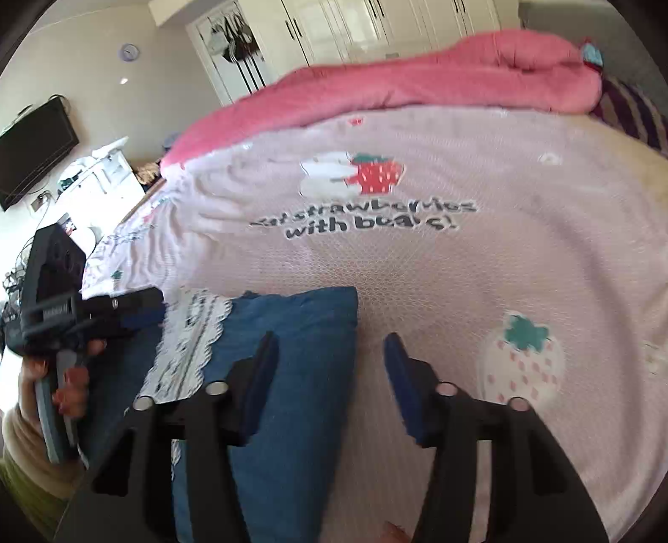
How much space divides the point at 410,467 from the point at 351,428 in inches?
1.62

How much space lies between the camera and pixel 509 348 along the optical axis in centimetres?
12.5

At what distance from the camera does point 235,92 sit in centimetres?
261.2

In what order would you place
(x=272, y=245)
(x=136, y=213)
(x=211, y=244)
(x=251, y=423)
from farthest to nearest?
(x=136, y=213)
(x=211, y=244)
(x=272, y=245)
(x=251, y=423)

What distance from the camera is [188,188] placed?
55.0cm

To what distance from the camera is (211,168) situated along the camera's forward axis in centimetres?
57.9

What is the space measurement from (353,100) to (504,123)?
0.344 meters

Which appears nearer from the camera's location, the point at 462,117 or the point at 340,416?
the point at 340,416

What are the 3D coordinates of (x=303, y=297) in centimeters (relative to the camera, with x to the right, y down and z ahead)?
(-2.0, 1.7, 16.9)

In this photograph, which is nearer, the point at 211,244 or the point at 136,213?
the point at 211,244

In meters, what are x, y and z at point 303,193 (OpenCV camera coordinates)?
(-0.041, -0.104, 0.331)

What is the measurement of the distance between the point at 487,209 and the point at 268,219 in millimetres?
255

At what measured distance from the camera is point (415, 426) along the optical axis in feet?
0.216

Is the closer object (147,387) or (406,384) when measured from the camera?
(406,384)

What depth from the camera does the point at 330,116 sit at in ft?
1.793

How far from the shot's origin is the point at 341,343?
0.147 meters

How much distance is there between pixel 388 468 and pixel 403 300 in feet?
0.369

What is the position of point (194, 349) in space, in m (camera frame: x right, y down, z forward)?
(-0.105, 0.059, 0.168)

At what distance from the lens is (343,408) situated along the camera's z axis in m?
0.126

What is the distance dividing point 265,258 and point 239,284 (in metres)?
0.038

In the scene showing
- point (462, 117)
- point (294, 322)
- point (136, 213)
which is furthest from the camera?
point (136, 213)

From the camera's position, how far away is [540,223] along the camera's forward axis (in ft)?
0.586

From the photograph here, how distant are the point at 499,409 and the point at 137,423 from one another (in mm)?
113
